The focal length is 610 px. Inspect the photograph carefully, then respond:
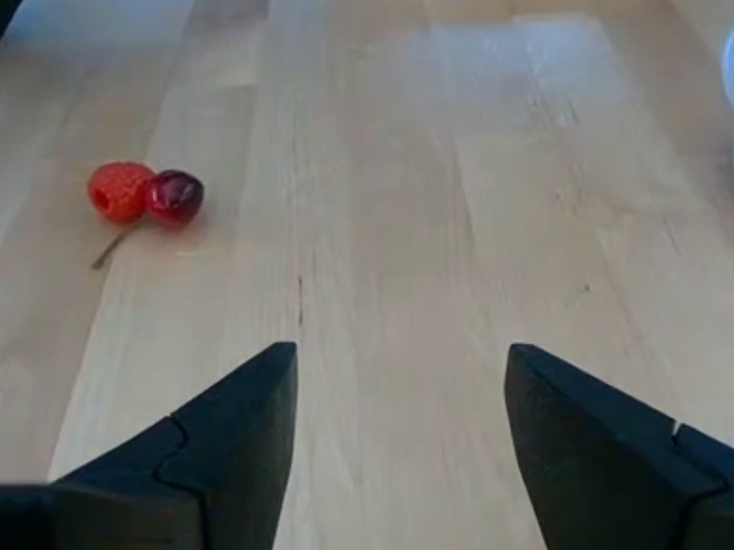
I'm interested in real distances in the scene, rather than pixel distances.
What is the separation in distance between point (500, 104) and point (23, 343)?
22.5 centimetres

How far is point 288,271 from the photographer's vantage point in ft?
0.74

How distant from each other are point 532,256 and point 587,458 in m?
0.16

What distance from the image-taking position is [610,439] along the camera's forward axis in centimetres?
7.2

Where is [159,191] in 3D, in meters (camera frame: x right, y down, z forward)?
(-0.080, -0.032, 0.234)

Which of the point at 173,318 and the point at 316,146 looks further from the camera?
the point at 316,146

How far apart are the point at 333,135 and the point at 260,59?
79 mm

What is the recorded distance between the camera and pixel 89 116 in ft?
0.96

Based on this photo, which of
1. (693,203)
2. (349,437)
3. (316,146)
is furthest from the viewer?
(316,146)

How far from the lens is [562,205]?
246 mm

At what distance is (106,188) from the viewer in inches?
9.26

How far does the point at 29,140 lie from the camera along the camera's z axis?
0.925 feet

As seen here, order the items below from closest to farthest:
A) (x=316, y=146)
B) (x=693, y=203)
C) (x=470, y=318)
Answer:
(x=470, y=318) < (x=693, y=203) < (x=316, y=146)

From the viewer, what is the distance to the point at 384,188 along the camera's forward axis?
10.04 inches

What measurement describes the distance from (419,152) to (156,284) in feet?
0.41

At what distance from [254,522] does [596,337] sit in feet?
0.51

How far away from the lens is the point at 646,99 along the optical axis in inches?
11.46

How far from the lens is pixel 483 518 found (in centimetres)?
16.9

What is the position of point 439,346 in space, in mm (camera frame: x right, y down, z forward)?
(24, 24, 205)

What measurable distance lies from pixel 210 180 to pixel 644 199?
0.18m

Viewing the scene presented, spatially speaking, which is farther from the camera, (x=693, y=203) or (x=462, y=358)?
(x=693, y=203)

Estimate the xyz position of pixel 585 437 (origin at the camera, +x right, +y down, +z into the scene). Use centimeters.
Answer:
(2.7, 2.0, 7.8)

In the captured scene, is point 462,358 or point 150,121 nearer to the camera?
point 462,358
